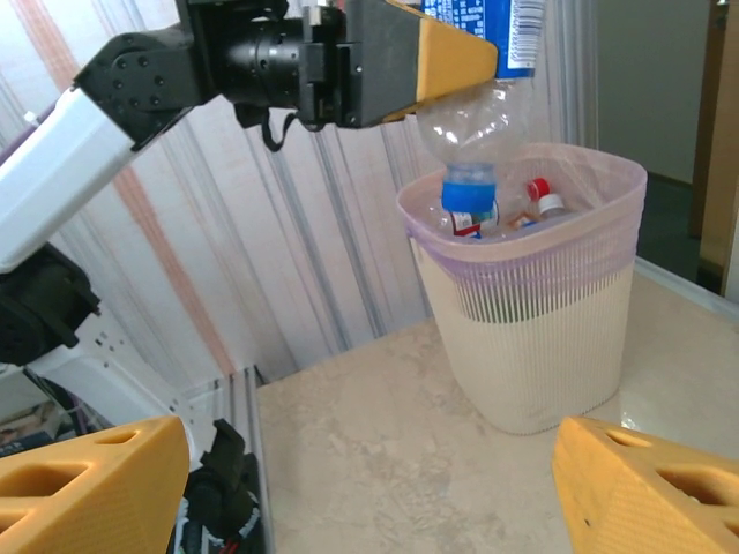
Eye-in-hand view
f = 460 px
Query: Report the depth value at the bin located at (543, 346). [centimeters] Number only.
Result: 50.1
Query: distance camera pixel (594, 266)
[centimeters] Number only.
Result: 46.2
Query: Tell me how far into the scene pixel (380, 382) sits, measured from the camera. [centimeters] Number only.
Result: 74.7
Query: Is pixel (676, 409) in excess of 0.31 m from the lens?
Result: Yes
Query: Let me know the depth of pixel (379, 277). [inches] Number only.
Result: 34.4
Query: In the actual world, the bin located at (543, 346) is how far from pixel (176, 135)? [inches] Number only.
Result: 23.0
